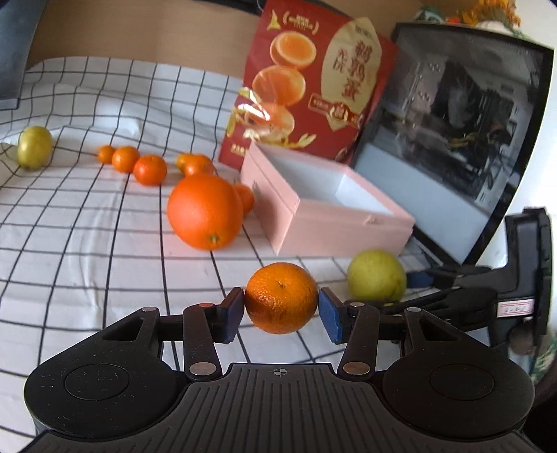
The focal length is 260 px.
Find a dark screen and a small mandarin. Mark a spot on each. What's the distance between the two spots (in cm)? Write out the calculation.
Dark screen: pixel (453, 139), depth ≈ 37.7 cm
Small mandarin: pixel (281, 298), depth ≈ 12.7 cm
Gap in the image plane ≈ 37.5 cm
Depth gap = 37.7 - 12.7 = 25.0 cm
Total distance = √(gap in the image plane² + depth gap²) = √(37.5² + 25.0²) = 45.1 cm
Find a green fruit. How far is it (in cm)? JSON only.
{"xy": [376, 275], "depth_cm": 22.2}
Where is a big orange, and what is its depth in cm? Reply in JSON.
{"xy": [205, 213], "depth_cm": 20.7}
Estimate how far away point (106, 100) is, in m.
0.319
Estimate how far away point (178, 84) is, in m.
0.402
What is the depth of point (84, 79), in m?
0.314
